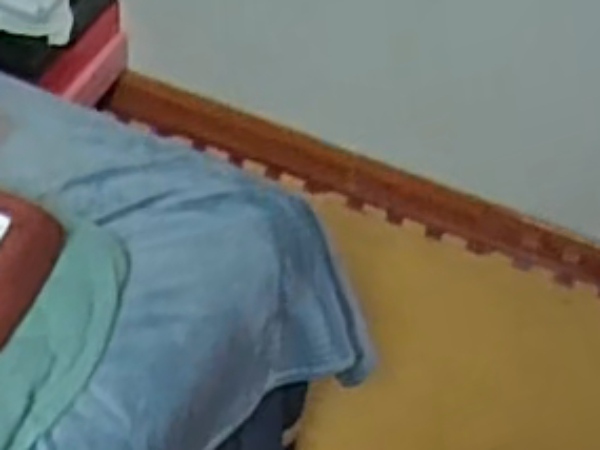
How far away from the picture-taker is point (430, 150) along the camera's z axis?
2.035 metres

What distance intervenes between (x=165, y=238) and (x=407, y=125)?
110.2 centimetres

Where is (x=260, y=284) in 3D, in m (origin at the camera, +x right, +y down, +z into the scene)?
(-0.035, 0.050, 1.018)

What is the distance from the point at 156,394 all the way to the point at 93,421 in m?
0.053

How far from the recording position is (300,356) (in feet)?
3.602

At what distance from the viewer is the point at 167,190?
3.445 ft

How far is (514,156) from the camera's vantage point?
1949 mm

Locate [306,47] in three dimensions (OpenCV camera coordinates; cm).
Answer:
(1.1, -31.5, 207.9)

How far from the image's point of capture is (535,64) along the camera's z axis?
187.8 cm

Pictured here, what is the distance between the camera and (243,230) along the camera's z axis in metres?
1.019

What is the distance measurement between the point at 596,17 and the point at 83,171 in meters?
0.994

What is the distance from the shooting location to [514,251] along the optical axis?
185.0 cm

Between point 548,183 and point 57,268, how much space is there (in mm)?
1153

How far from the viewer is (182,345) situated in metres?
0.947

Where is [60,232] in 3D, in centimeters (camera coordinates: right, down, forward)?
(-18.9, 0.5, 93.0)

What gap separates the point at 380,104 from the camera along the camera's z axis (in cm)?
205.3
